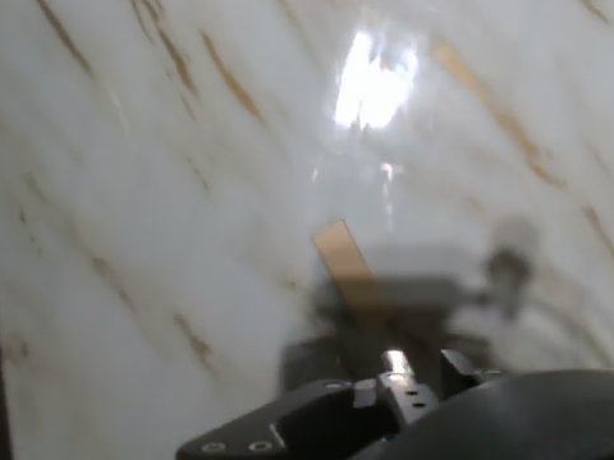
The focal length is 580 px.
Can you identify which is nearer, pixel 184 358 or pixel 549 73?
pixel 549 73

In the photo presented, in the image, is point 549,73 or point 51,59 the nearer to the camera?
point 549,73

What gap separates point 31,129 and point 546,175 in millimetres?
364

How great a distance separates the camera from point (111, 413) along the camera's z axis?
43.0cm

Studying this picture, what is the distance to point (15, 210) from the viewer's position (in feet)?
1.404

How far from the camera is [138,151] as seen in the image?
41.7cm

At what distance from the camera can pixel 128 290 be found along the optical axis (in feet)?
1.391

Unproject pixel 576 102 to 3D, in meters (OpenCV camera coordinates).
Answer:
(0.181, -0.086, 0.386)

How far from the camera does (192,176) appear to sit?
414mm

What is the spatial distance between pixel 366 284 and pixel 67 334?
222 mm

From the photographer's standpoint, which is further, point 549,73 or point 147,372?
point 147,372

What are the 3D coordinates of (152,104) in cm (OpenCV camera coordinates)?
(-10.9, -8.9, 41.3)

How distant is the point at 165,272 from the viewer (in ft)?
1.380

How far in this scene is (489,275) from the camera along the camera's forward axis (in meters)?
0.399

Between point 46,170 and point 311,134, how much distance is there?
193mm

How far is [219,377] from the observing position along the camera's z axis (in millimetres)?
421

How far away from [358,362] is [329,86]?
19.5 cm

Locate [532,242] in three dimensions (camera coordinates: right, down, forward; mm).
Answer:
(156, 8, 395)

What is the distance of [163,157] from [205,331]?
0.421 ft

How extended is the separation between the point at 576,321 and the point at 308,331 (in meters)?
0.186

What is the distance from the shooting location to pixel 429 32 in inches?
15.42
